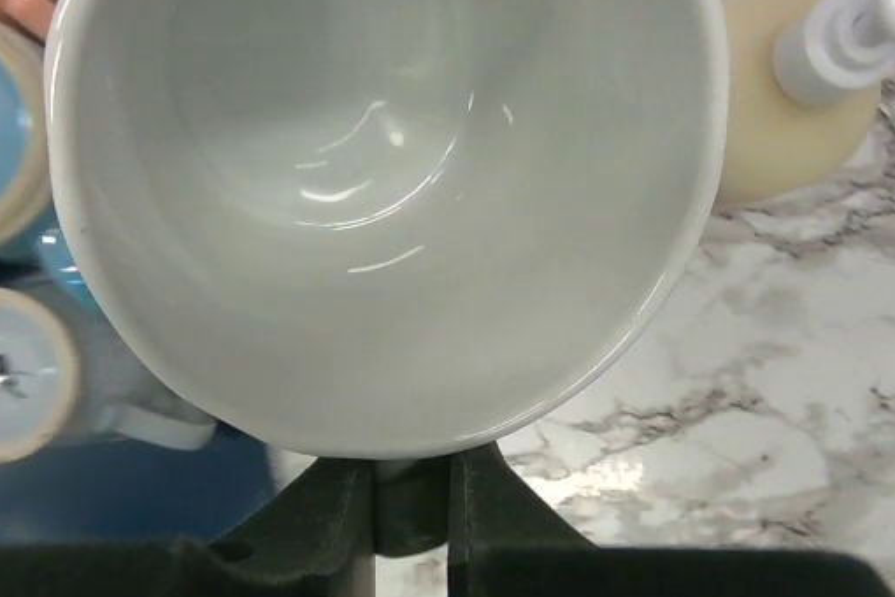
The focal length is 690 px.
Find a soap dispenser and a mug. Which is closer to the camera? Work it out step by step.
Soap dispenser: at (815, 48), depth: about 20.4 cm
Mug: at (7, 373), depth: about 26.2 cm
Depths: 20.4 < 26.2
Answer: soap dispenser
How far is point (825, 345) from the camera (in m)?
0.36
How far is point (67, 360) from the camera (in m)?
0.26
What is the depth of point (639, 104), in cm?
10.7
